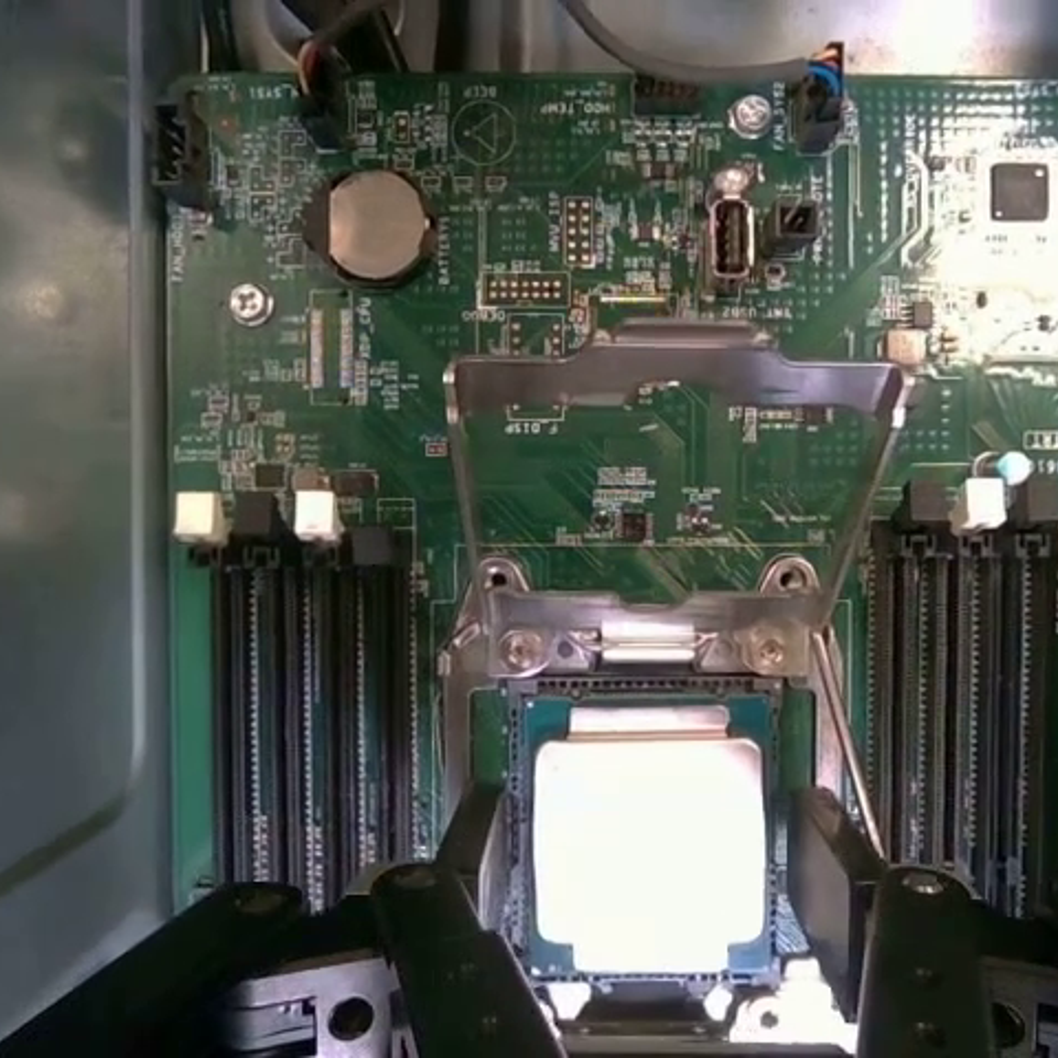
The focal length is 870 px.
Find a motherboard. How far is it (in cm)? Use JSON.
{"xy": [543, 245], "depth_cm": 16.6}
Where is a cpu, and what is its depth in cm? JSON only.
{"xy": [649, 862], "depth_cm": 16.1}
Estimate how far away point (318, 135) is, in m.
0.161
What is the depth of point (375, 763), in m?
0.166
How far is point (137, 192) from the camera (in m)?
0.158
